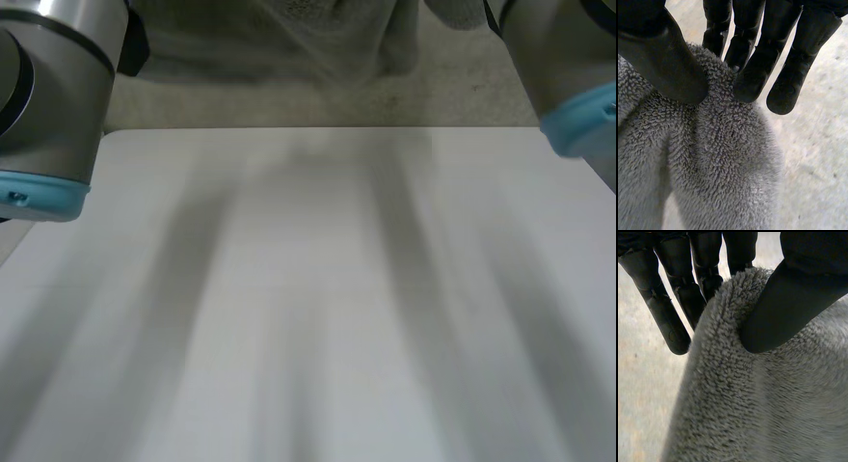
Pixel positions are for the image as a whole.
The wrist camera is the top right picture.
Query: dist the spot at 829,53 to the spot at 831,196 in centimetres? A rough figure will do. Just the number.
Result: 46
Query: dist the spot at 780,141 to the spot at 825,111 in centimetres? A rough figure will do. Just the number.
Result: 17
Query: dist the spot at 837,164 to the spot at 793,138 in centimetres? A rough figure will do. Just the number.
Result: 14
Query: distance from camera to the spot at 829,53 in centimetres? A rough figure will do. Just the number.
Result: 67
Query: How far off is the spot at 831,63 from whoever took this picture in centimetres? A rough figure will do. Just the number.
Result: 66
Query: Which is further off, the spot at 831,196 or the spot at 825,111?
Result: spot at 825,111
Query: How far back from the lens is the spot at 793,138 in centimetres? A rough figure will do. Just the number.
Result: 58
